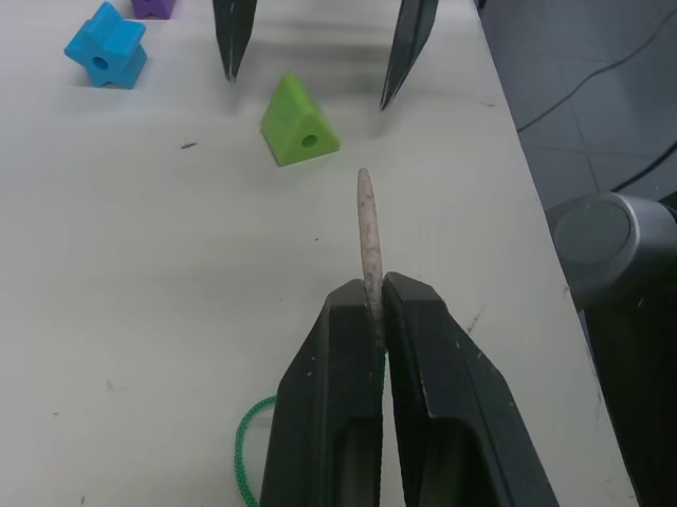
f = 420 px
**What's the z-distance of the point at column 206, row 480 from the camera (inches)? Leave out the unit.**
5.2

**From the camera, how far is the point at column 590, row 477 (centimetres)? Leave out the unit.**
13.5

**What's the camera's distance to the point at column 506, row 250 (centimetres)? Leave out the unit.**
17.8

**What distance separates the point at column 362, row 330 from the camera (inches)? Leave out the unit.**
2.8

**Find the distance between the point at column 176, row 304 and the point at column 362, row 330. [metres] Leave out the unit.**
0.113

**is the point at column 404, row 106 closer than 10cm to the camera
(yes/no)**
No.

